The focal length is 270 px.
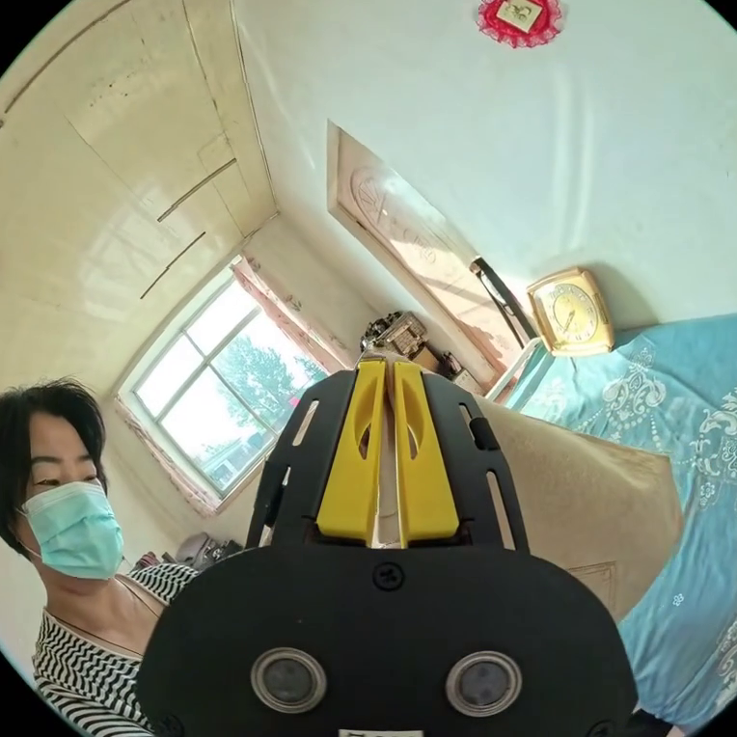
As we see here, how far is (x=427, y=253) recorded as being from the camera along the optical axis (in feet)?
5.13

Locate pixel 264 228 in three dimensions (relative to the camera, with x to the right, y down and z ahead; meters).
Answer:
(-1.297, -1.703, 2.944)

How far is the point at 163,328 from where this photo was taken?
289.4 centimetres

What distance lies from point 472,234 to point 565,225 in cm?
46.2

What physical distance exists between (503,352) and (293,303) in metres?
2.25

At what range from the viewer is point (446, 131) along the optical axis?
711 mm

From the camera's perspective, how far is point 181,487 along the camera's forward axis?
2772 mm

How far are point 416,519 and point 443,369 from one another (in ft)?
8.04

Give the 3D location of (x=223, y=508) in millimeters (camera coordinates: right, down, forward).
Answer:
(-1908, 1796, 2970)

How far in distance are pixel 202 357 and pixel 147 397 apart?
1148 millimetres

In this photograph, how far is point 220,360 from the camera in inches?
127.67

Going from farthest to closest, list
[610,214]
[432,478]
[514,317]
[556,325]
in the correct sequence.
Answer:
[514,317] → [556,325] → [610,214] → [432,478]

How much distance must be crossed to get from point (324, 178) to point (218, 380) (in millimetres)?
2740

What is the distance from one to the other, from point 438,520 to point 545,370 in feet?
3.76

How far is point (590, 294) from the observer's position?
2.235 feet

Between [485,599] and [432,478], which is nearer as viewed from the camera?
[485,599]

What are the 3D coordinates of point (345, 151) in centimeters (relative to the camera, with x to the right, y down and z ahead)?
(-16.0, -128.2, 130.8)

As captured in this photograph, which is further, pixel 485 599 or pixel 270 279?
pixel 270 279

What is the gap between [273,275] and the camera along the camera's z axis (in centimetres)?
294.7

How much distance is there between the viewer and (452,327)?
2.02 metres

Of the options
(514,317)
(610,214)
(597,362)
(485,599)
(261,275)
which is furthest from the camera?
(261,275)

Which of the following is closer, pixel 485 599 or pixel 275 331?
pixel 485 599

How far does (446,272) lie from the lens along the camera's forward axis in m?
1.58
